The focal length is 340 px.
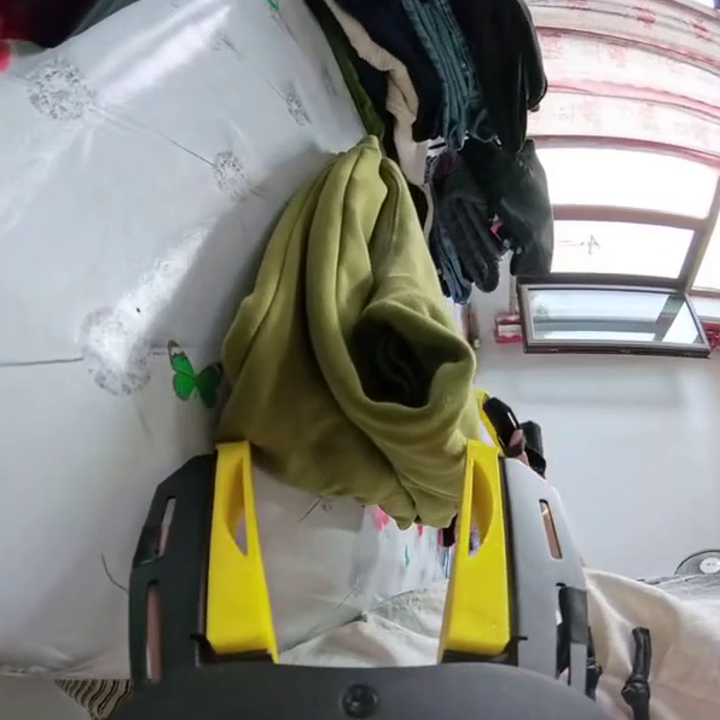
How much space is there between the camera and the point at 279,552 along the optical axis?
21.0cm

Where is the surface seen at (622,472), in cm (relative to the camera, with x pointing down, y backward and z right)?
(77.6, -208.2, 208.0)

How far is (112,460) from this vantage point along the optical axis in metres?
0.12

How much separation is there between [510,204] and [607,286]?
2510mm

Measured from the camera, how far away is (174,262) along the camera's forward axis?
17.3 cm

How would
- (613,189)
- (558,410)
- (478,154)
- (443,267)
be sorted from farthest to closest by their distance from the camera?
(558,410)
(613,189)
(443,267)
(478,154)

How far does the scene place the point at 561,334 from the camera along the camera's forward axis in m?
2.89

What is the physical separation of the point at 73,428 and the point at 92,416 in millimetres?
10

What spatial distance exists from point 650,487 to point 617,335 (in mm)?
1474

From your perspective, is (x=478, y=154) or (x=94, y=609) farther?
(x=478, y=154)

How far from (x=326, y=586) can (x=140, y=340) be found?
0.25 metres

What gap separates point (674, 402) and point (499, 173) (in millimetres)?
2737

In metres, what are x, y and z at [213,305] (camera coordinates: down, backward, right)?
(-0.036, -0.200, -0.089)

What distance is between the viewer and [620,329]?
2.75m

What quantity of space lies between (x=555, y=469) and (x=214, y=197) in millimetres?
2787

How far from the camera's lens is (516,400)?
2.62 meters

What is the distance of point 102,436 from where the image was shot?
118 millimetres

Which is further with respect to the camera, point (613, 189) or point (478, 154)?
point (613, 189)

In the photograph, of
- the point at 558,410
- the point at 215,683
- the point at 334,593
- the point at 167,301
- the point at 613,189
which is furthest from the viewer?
the point at 558,410

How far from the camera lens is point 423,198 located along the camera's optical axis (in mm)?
863

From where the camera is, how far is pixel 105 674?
0.287 feet

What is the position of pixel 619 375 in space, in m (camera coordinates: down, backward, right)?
(0.017, -2.416, 2.203)

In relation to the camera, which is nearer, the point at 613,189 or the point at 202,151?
the point at 202,151
